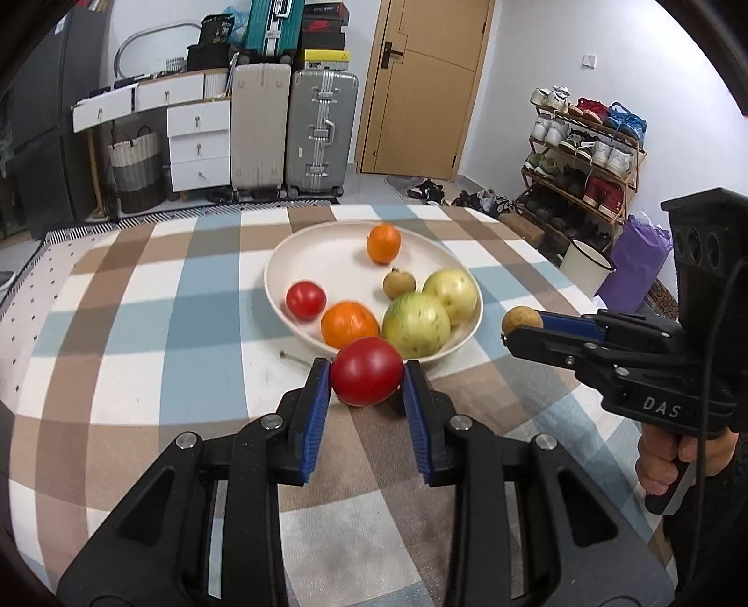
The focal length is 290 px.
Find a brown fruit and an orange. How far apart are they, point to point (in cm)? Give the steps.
Brown fruit: pixel (398, 283), depth: about 31.2 cm
Orange: pixel (346, 321), depth: about 23.8 cm
Gap across the image: about 6.2 cm
Depth gap = 31.2 - 23.8 = 7.4 cm
Total distance = sqrt(gap across the image^2 + depth gap^2) = sqrt(6.2^2 + 7.4^2) = 9.7 cm
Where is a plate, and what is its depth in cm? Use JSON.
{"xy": [328, 256], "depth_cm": 37.0}
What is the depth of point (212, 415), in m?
0.19
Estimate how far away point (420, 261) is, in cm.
38.7
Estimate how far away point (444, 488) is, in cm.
17.6
